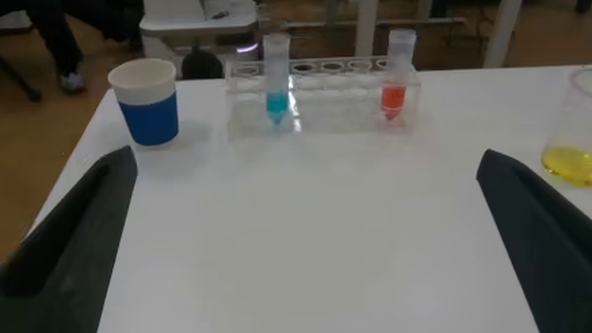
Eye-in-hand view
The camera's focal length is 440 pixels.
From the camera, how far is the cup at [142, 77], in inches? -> 21
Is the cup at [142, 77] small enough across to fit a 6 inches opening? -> Yes
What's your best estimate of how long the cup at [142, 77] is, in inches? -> 4
